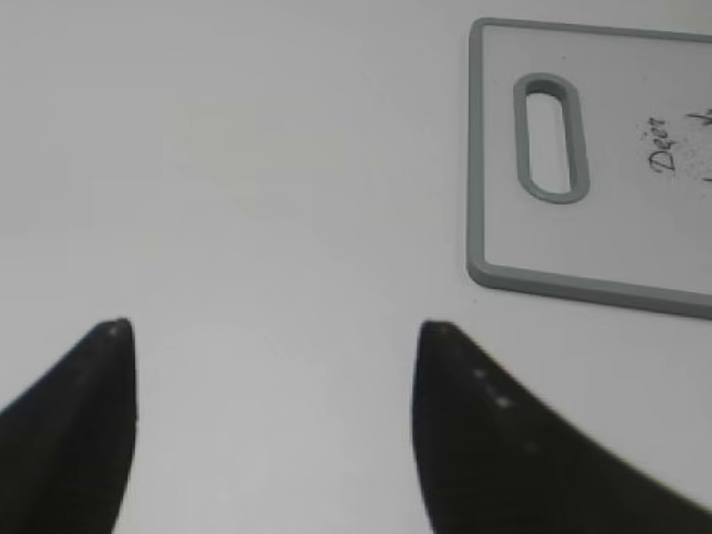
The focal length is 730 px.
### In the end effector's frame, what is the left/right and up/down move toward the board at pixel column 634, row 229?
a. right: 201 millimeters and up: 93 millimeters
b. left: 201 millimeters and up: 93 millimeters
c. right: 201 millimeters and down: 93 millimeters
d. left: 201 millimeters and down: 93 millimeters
c.

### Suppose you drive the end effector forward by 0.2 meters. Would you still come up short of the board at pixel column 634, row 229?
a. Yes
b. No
a.

